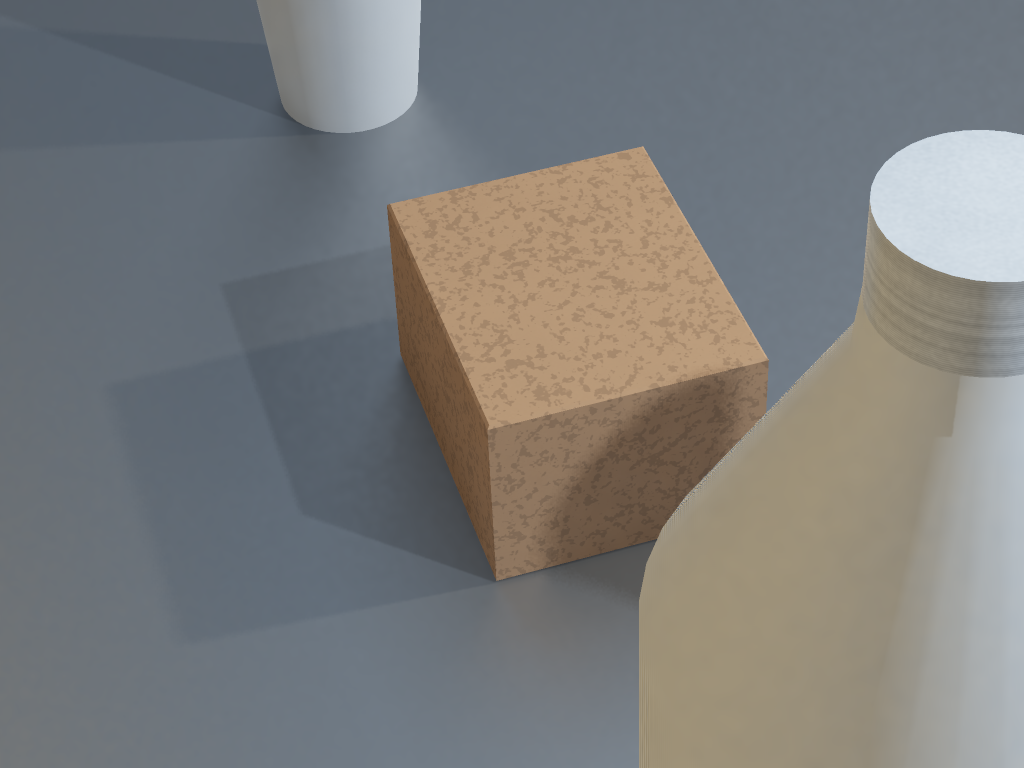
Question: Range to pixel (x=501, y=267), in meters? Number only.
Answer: 0.681

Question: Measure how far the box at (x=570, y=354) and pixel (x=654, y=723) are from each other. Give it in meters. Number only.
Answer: 0.304

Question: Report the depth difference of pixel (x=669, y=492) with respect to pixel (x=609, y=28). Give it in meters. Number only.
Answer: -0.193

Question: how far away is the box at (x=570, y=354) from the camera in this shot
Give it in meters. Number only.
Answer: 0.654

